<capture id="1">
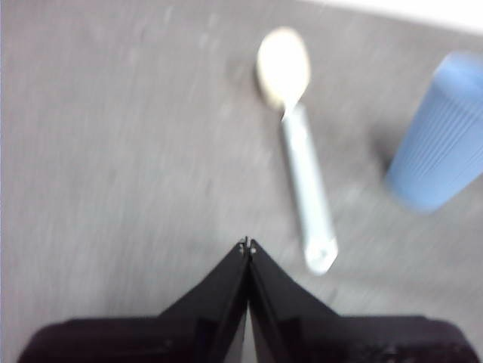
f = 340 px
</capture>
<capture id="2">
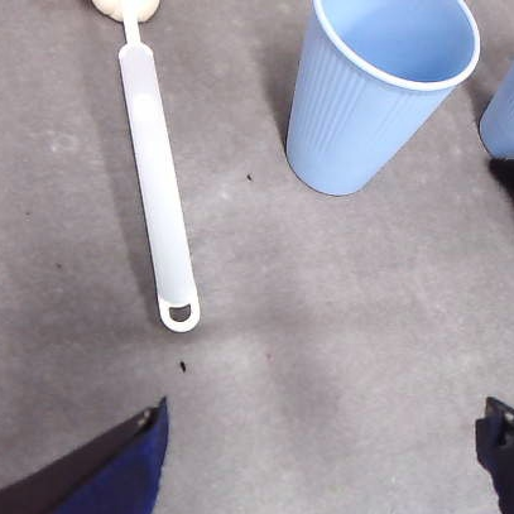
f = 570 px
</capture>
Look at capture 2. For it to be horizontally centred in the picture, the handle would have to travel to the right.
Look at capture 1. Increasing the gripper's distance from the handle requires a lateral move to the left.
